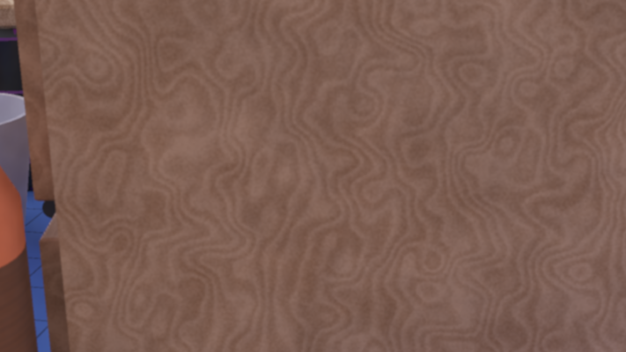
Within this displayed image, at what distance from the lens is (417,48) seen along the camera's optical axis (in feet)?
1.249

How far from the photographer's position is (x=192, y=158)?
39.3cm

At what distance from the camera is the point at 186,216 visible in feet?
1.313

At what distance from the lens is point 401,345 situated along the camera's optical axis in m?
0.417

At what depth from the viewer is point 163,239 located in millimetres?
403

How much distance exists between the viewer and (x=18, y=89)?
2.425 feet

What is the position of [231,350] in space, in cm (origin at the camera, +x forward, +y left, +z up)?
(41.7, 2.9, -6.3)

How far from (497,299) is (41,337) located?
10.07 inches

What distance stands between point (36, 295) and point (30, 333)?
20.0 centimetres

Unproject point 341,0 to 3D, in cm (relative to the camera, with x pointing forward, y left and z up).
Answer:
(37.5, -0.9, 5.7)

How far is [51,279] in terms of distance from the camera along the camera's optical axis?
42.6 cm

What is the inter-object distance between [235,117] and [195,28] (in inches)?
1.29

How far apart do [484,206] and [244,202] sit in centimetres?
8.3

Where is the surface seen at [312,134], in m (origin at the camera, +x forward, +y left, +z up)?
(0.390, 0.000, 0.014)

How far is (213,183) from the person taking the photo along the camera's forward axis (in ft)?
1.299

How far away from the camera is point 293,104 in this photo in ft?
1.269
